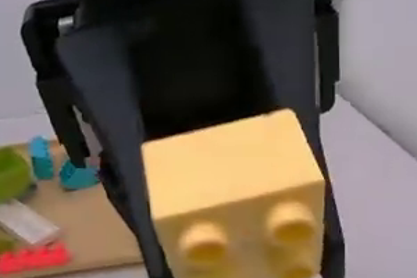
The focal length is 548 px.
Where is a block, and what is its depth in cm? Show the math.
Position in the image: (241, 199)
Edge pixels: (156, 229), (324, 188)
Size in pixels = sqrt((324 - 156)**2 + (229 - 188)**2) = 173 px
True size ~ 3.2 cm
Distance from the camera = focal length * true size / size in pixels = 548 * 3.2 / 173 = 10.1 cm
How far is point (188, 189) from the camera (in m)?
0.105
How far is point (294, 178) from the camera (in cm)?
10.2
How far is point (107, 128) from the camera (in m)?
0.137
